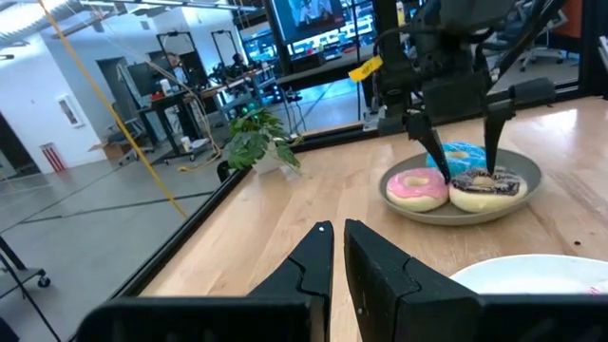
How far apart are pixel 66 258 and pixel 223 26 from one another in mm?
3772

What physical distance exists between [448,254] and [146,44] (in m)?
5.35

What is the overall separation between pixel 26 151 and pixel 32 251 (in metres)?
3.31

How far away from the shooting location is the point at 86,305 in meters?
1.80

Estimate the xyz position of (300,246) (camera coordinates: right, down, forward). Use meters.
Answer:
(-0.002, 0.019, 0.082)

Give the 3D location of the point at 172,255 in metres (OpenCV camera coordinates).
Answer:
(-0.206, 0.124, 0.471)

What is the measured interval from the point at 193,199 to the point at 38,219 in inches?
92.54

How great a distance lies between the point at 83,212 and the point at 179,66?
212.0 cm

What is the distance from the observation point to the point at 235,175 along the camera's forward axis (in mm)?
694

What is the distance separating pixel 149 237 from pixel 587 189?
2.61 meters

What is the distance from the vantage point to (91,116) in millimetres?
5019

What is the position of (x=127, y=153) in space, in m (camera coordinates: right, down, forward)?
(-2.992, -0.348, 5.119)

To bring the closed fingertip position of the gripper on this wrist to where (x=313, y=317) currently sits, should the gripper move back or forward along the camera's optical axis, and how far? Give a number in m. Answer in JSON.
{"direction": "back", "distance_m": 0.073}

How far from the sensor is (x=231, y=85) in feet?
13.50

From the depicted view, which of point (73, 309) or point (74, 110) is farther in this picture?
point (74, 110)

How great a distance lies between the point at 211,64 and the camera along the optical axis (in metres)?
4.83

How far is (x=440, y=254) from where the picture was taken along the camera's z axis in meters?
0.32

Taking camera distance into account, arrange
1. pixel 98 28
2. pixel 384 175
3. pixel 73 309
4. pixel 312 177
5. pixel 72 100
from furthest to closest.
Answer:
1. pixel 72 100
2. pixel 98 28
3. pixel 73 309
4. pixel 312 177
5. pixel 384 175

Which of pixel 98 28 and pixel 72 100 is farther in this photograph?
pixel 72 100

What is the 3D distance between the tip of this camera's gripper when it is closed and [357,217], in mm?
327

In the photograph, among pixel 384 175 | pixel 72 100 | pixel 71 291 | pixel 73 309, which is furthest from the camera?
pixel 72 100

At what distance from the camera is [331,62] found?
1187 mm

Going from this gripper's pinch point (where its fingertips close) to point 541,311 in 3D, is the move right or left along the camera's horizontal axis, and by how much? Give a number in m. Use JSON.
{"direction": "right", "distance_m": 0.017}

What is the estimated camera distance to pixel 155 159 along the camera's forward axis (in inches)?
173.59

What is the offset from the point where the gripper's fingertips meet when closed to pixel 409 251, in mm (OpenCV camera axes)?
(103, 66, 227)

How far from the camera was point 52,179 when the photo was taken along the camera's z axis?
507.3 centimetres

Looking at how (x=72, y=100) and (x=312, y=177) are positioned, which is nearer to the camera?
(x=312, y=177)
